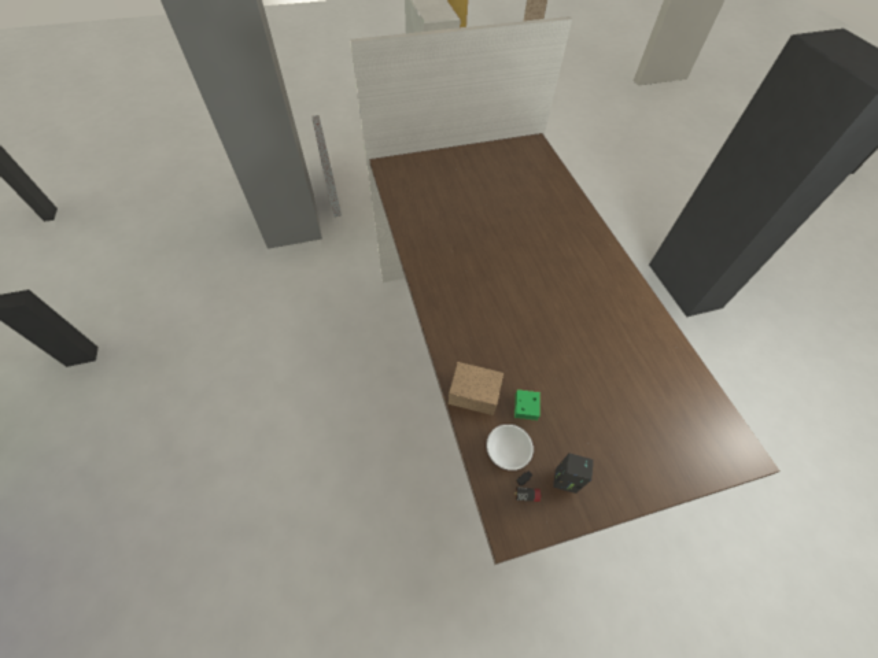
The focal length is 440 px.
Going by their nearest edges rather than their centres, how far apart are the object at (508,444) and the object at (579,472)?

~6.0 cm

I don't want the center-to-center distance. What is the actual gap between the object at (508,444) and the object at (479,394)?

~3.8 cm

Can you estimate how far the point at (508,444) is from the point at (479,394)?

~13.4 cm

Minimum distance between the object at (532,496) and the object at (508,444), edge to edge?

~3.6 cm

